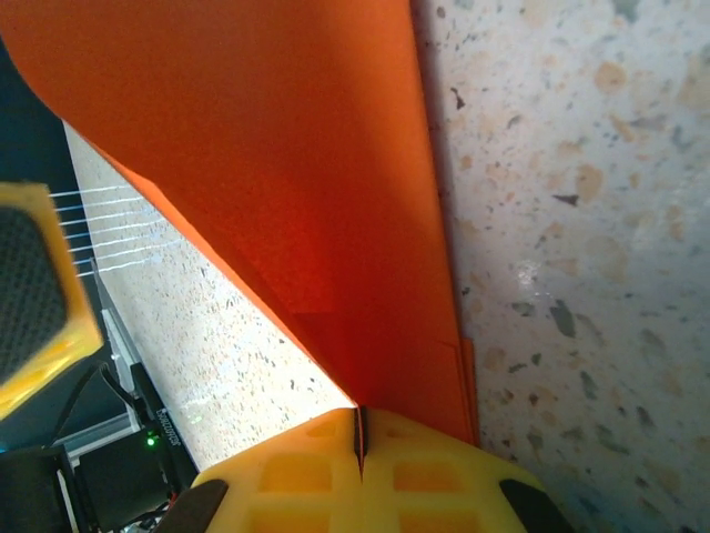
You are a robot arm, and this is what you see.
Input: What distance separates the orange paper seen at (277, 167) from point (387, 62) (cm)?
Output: 2.7 cm
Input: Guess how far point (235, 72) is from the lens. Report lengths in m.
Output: 0.076 m
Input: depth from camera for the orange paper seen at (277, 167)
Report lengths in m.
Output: 0.079 m
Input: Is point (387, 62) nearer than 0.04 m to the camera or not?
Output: no
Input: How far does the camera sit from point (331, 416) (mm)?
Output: 84 mm
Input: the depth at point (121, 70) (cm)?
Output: 7.7 cm
